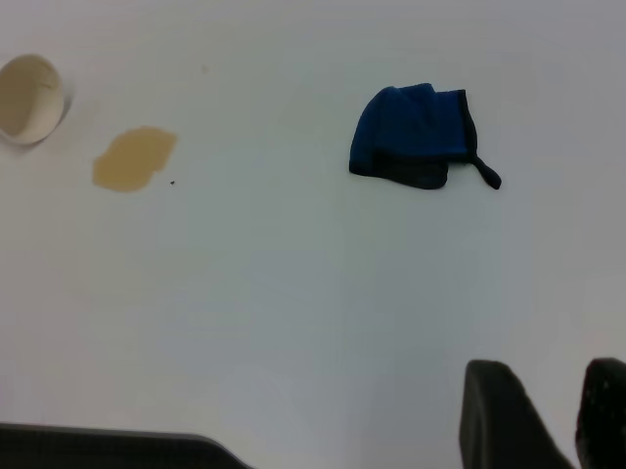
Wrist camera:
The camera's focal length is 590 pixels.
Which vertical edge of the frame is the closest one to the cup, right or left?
Left.
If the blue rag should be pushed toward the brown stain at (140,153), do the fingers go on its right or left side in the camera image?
Right.
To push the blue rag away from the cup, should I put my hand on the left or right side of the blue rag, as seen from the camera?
Left.
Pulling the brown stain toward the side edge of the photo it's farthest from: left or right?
Right.
